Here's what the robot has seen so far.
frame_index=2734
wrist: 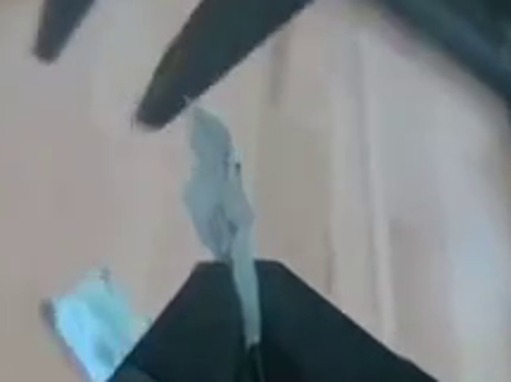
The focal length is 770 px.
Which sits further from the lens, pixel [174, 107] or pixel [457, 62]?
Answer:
pixel [457, 62]
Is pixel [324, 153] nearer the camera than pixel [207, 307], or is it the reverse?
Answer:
pixel [207, 307]
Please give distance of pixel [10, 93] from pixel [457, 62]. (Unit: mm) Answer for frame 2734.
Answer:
approximately 404 mm
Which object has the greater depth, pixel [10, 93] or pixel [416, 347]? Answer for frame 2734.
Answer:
pixel [416, 347]
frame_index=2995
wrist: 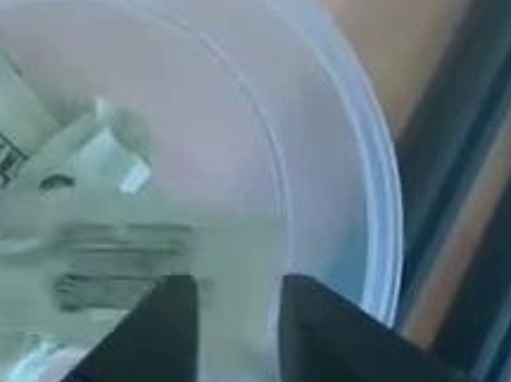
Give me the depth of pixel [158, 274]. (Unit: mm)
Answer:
approximately 149 mm
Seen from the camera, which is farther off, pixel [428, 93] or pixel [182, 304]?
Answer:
pixel [428, 93]
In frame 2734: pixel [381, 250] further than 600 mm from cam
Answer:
no
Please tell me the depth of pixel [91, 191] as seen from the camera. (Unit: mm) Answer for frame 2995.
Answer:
approximately 159 mm
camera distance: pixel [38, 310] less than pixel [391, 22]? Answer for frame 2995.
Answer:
yes
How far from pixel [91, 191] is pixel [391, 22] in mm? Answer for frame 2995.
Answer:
approximately 148 mm
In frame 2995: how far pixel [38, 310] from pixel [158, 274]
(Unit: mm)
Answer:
approximately 26 mm
